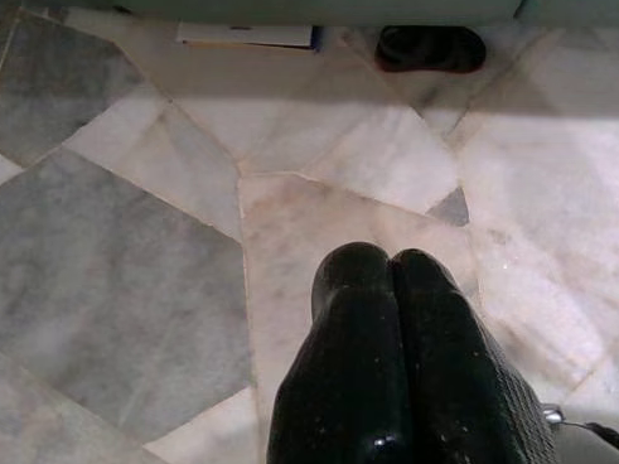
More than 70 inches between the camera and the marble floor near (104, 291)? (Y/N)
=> N
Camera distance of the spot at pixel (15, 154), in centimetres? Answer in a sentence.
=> In this image, the depth of the spot at pixel (15, 154) is roughly 85.9 centimetres.
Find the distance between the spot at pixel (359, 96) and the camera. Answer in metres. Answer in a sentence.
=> Along the camera's viewing axis, the spot at pixel (359, 96) is 0.735 metres out.
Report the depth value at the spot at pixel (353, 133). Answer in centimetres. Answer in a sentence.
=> Seen from the camera, the spot at pixel (353, 133) lies at a depth of 73.1 centimetres.
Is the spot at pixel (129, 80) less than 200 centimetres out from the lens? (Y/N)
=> Y
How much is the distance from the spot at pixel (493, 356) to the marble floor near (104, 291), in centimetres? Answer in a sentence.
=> A string stretched from the spot at pixel (493, 356) to the marble floor near (104, 291) would measure 80.6 centimetres.
